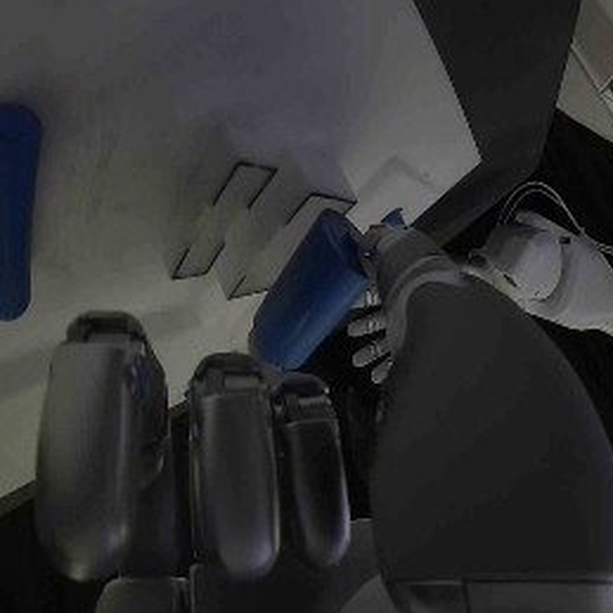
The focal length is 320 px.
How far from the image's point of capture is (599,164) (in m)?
0.846

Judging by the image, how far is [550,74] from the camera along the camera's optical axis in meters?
0.192

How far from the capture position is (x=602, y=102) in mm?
892

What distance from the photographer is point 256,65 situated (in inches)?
3.24

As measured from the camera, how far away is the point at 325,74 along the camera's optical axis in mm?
99

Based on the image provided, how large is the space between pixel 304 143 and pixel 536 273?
35.7 cm

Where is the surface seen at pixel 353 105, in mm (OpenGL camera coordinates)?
(17, 65, -119)

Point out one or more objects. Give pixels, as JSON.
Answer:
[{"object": "long blue peg", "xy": [5, 209]}]

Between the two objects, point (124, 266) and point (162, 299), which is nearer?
point (124, 266)

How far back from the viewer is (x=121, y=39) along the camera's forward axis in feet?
0.183

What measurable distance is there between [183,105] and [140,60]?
1.8cm

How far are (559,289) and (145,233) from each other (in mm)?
483

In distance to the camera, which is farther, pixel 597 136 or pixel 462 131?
pixel 597 136

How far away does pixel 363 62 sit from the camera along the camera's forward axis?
0.102 m

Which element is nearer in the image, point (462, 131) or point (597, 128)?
point (462, 131)

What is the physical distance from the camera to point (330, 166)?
144mm

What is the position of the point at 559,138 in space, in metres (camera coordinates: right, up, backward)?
(0.928, 0.536, -0.904)

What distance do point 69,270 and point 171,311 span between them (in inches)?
2.90
